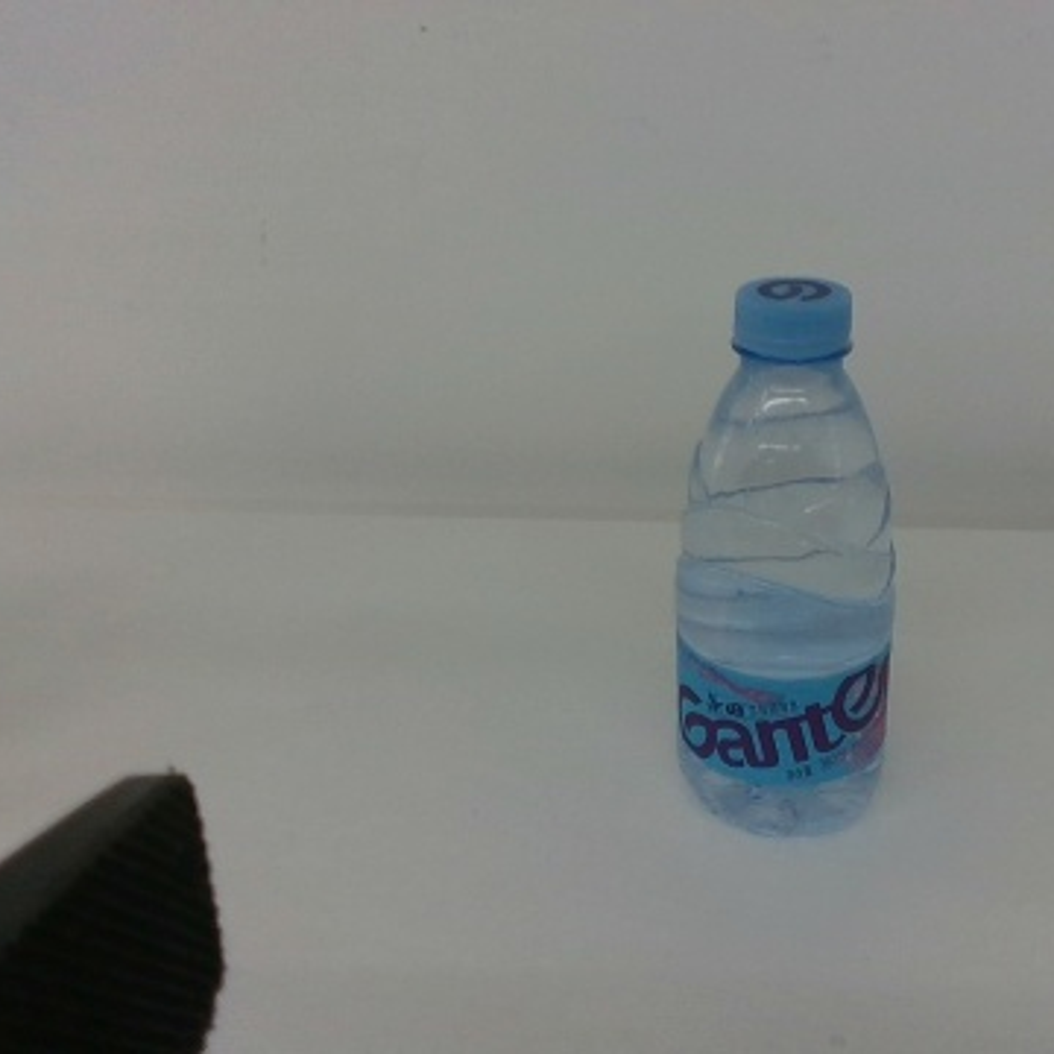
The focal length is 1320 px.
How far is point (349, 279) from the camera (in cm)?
62.4
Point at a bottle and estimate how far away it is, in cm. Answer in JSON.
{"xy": [789, 557], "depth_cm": 34.8}
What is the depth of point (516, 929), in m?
0.366
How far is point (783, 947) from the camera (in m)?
0.359
